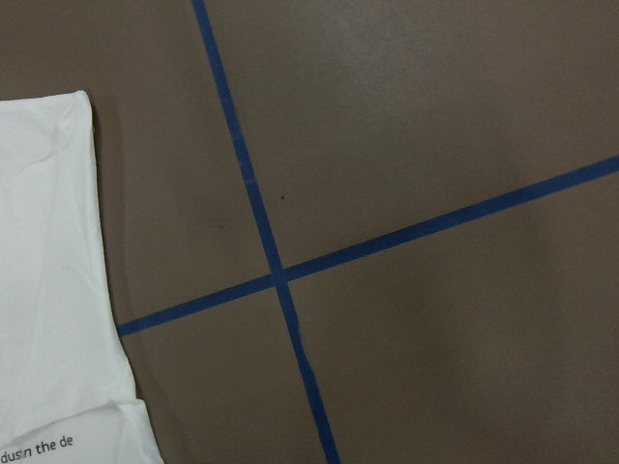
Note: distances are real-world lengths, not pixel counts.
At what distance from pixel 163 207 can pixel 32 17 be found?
22.7cm

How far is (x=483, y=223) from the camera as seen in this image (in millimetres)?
310

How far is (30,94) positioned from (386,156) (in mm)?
325

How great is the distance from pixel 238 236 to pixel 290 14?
0.179m

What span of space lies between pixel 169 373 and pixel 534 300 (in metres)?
0.275

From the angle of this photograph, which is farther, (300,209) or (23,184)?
(23,184)

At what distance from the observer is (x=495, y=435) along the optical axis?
30.0cm

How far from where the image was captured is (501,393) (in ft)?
0.988

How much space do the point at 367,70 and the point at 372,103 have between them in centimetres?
2.7

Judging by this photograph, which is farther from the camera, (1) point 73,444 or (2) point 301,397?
(1) point 73,444

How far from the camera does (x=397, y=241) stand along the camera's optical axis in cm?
32.2

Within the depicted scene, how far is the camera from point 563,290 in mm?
297

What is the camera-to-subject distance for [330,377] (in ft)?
1.072

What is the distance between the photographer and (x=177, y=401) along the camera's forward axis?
1.151ft

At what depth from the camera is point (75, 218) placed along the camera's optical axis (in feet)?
1.229

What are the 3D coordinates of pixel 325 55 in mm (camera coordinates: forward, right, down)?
(343, 11, -134)

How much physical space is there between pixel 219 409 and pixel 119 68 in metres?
0.295

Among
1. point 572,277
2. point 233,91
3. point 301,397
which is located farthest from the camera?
point 233,91

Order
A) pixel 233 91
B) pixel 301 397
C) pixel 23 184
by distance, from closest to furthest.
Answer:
1. pixel 301 397
2. pixel 233 91
3. pixel 23 184

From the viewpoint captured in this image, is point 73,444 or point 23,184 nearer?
point 73,444

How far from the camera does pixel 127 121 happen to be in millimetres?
378

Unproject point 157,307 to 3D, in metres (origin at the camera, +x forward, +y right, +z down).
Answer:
(0.360, -0.124, 0.062)

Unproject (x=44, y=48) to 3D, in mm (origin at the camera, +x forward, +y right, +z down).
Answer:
(403, -241, -164)
